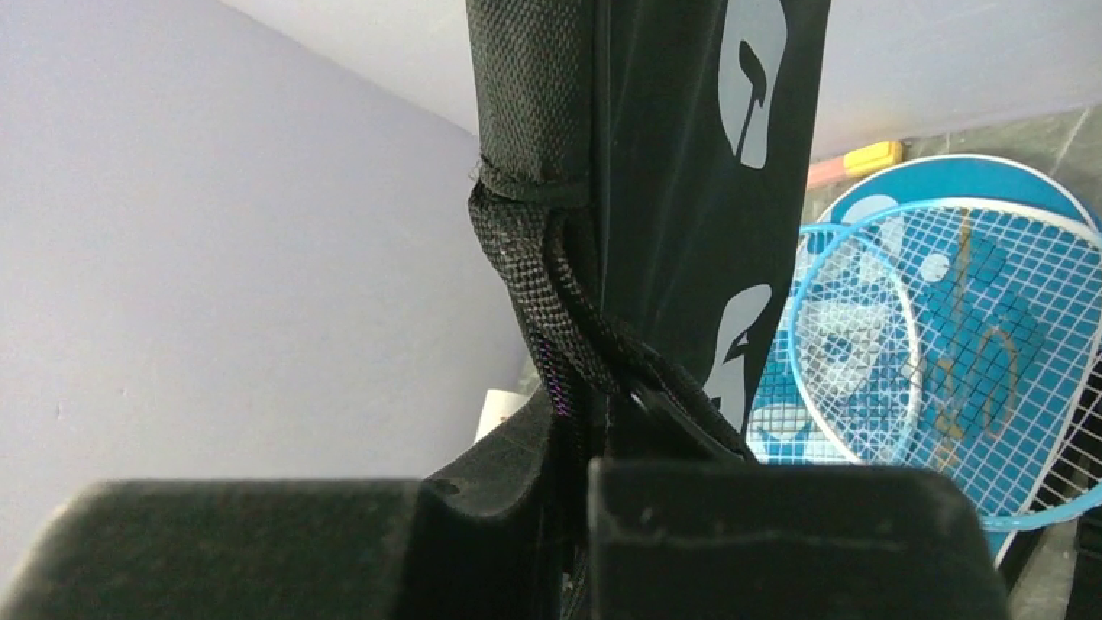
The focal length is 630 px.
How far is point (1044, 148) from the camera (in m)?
0.423
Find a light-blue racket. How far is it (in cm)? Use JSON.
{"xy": [1014, 283], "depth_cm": 38.5}
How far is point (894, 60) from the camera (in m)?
0.432
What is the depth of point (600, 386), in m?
0.093
